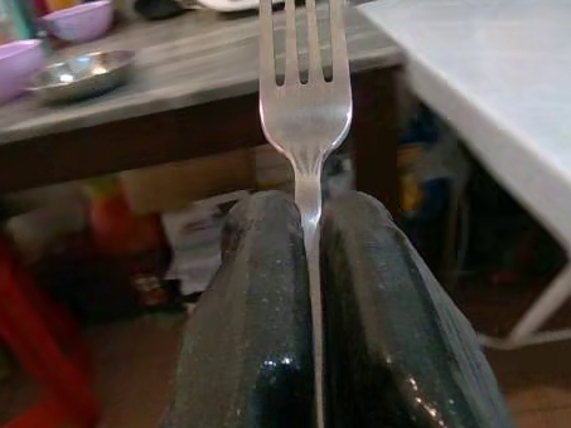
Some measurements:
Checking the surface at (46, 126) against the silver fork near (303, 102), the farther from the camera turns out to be the surface at (46, 126).
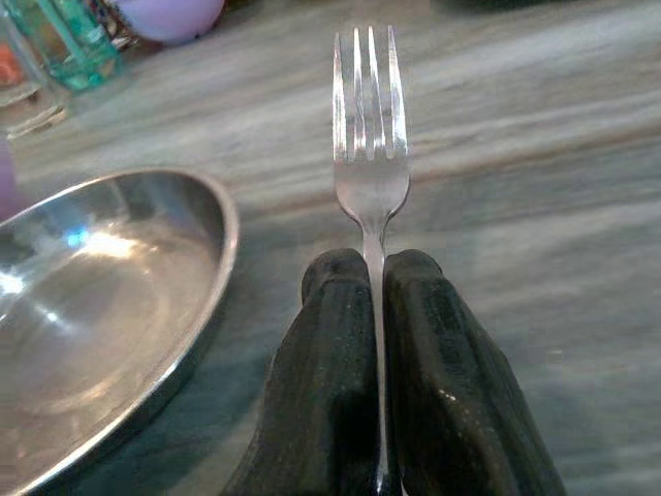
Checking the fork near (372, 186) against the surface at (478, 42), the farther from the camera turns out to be the surface at (478, 42).
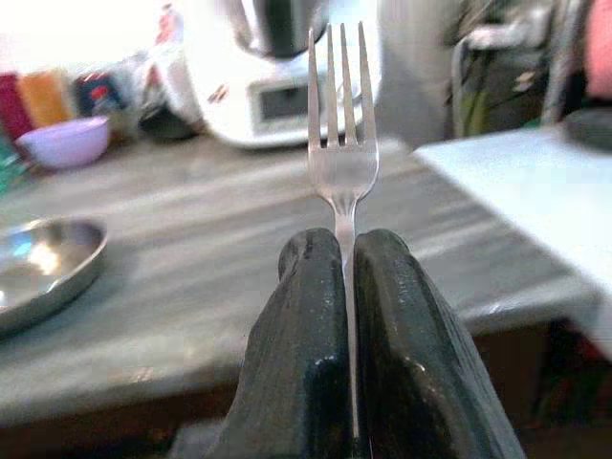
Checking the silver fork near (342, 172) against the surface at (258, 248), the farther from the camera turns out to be the surface at (258, 248).
